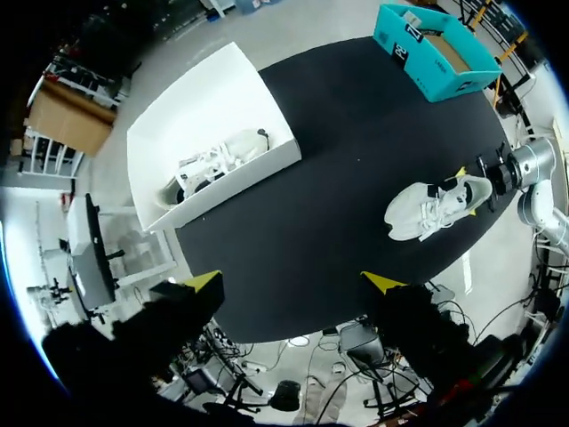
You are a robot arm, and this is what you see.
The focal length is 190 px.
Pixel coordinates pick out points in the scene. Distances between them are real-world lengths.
[request] What's the straight distance from the spot at pixel (401, 81) over to the spot at pixel (306, 294)?
[reply] 621 mm
[request] Note to self: check how much farther the spot at pixel (136, 253) is from the camera than the spot at pixel (306, 294).
[reply] It's 800 mm farther away.
[request] How far back from the lens is the spot at pixel (420, 237)?
[reply] Roughly 290 mm from the viewpoint.
[request] Report the depth value at the spot at pixel (401, 81).
[reply] That's 357 mm.
